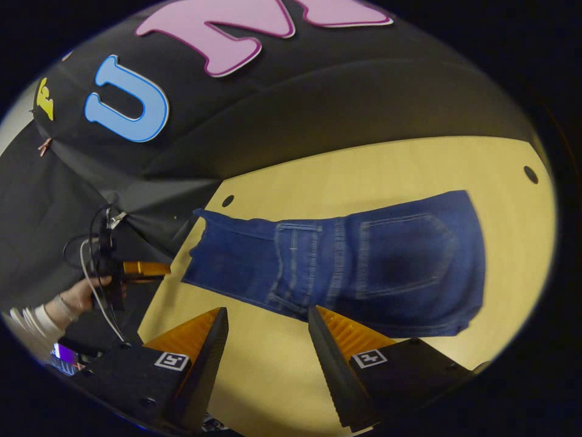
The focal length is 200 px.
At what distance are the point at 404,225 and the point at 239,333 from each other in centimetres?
33.8

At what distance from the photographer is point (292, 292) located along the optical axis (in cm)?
27.5

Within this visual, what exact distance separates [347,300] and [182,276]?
19.42 inches

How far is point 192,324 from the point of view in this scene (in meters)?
0.100

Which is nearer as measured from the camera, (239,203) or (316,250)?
(316,250)

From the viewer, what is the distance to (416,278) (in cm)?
18.6

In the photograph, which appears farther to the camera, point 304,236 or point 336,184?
point 336,184

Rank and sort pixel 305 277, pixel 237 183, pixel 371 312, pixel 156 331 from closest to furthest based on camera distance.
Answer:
pixel 371 312 → pixel 305 277 → pixel 156 331 → pixel 237 183

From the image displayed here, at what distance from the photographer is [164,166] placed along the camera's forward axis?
0.576m

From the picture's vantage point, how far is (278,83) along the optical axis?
29.2 centimetres

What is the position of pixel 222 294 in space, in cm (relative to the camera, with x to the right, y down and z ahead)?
(-14.4, 18.8, 37.4)

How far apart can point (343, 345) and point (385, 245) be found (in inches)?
7.28

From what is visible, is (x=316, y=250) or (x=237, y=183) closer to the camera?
(x=316, y=250)

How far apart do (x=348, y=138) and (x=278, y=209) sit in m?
0.264

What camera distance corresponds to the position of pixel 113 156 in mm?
483

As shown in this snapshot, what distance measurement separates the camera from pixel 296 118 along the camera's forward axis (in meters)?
0.381

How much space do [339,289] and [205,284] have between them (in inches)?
13.16

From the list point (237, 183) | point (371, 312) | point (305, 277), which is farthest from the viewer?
point (237, 183)

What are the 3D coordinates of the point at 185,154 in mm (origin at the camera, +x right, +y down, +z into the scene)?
(-329, -237, 526)

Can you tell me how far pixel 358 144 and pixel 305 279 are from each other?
378mm

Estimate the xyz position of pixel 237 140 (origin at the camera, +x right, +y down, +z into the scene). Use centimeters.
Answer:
(-13.5, -23.7, 46.7)

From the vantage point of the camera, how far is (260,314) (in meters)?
0.299

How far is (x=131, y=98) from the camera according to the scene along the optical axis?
0.283 metres
